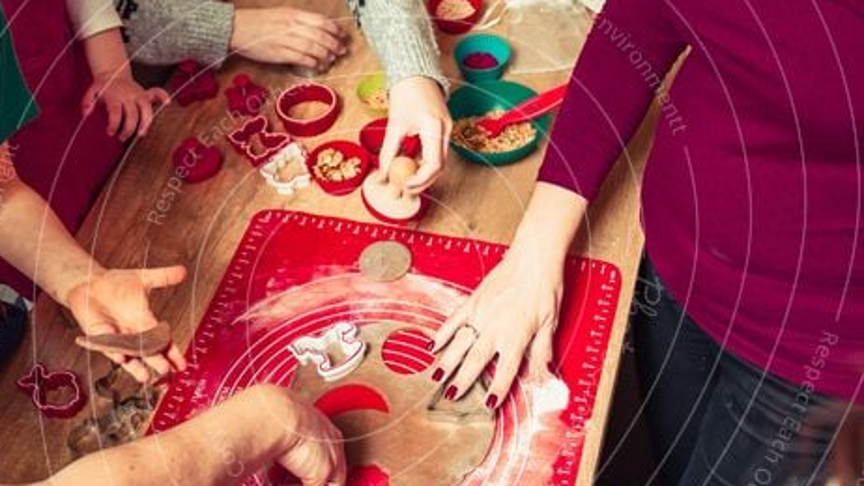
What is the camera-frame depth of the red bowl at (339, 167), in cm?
104.4
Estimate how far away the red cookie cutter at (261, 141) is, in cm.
106.7
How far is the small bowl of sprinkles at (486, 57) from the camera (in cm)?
113.0
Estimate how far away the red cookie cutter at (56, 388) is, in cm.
89.9
